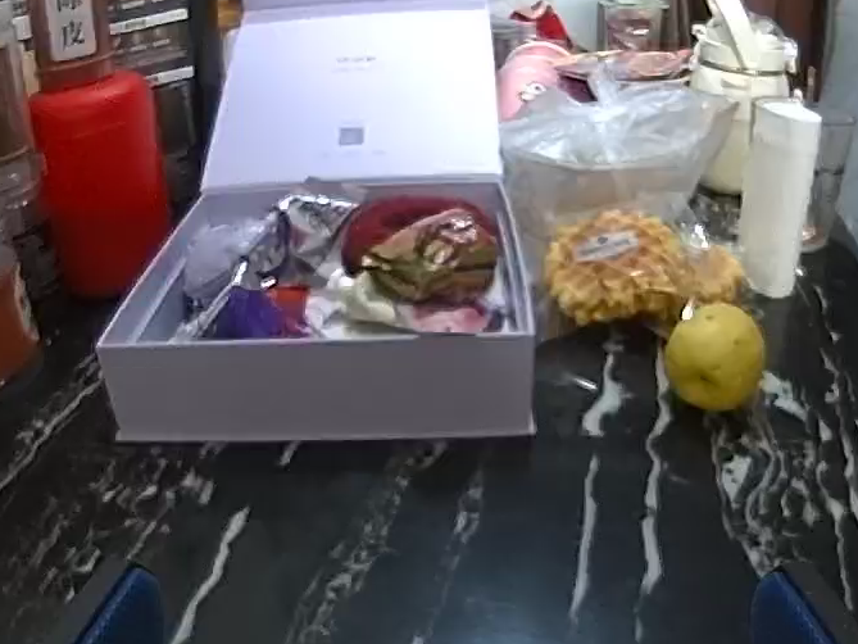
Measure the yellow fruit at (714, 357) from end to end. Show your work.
Actual size ≈ 5.9 cm
Endpoints: (714, 299), (714, 413)
Size in the image = 413 - 299 = 114 px
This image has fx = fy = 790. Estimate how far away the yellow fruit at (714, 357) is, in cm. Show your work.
Depth = focal length × actual size / size in the image = 790 × 5.9 / 114 = 40.9 cm
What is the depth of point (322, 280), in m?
0.544
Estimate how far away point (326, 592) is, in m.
0.310
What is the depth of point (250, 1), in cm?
65.6
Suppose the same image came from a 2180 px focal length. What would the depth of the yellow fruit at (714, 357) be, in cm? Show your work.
Depth = focal length × actual size / size in the image = 2180 × 5.9 / 114 = 112.8 cm
